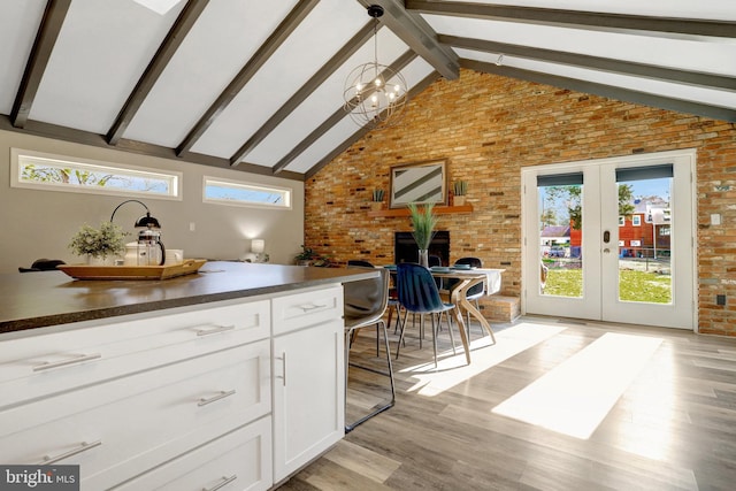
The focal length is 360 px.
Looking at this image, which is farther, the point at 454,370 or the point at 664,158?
the point at 664,158

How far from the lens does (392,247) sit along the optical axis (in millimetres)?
6199

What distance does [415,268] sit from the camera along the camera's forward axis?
313 cm

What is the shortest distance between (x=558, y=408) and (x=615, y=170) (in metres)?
3.52

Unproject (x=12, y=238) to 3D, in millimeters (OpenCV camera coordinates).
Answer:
(-4057, -79, 4160)

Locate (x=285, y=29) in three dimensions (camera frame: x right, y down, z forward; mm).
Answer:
(-895, -2354, 3975)

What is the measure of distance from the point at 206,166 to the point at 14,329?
565cm

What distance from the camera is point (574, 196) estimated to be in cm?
482

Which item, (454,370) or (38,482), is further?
(454,370)

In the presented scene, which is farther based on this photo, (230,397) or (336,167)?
(336,167)

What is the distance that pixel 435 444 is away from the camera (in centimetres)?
189

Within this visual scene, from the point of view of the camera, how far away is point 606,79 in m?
4.22

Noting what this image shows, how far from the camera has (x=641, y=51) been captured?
3.34 m

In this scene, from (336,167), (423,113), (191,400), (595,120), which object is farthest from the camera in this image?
(336,167)

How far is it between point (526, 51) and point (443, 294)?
298 cm

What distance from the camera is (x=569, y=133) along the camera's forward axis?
4.74 metres

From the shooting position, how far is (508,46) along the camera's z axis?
13.9 feet

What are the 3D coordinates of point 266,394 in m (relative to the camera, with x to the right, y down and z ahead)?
(-0.40, 0.58, 1.42)

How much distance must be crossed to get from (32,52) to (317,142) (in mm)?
3833

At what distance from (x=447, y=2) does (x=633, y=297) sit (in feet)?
13.2

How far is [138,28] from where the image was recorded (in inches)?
140

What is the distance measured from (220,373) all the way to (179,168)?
519cm

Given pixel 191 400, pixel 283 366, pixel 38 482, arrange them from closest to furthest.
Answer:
pixel 38 482 → pixel 191 400 → pixel 283 366
